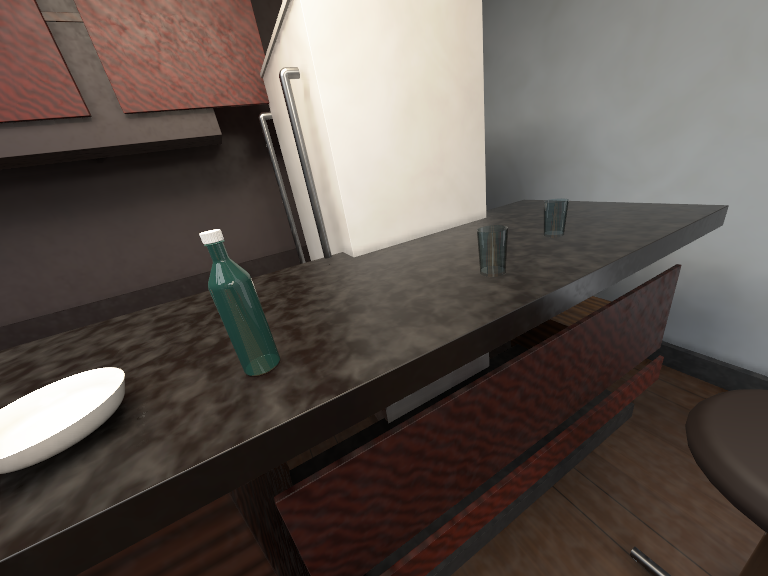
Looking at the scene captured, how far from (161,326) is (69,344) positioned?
0.807ft

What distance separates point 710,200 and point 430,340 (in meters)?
1.753

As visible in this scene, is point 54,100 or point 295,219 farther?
point 295,219

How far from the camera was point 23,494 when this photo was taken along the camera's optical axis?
373 millimetres

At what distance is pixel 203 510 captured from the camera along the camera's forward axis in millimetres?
437

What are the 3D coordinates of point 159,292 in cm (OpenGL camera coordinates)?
(-145.0, -2.9, -187.3)

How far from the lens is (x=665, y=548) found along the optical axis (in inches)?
38.68

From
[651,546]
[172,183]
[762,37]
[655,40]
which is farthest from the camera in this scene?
[172,183]

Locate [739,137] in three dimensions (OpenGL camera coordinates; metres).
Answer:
(1.518, 0.643, -1.239)

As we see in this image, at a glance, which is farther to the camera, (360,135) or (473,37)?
(473,37)

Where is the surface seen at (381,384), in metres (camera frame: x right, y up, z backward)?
(-0.004, -0.159, -0.479)

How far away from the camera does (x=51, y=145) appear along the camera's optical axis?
4.071 feet

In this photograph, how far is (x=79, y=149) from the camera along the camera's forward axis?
1.283 m

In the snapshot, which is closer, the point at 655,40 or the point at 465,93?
the point at 465,93

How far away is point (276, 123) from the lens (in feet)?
5.086

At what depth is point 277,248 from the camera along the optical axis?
215.5 cm

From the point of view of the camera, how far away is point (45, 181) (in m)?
1.521

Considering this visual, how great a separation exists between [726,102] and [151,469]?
221.8 cm

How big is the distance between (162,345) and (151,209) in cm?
150.1

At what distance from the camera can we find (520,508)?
107.9 cm

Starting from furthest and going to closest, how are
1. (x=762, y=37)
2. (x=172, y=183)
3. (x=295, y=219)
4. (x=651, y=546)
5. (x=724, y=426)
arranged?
(x=295, y=219)
(x=172, y=183)
(x=762, y=37)
(x=651, y=546)
(x=724, y=426)

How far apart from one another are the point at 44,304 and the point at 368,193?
200.9cm

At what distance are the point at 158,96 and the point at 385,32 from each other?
1110 mm
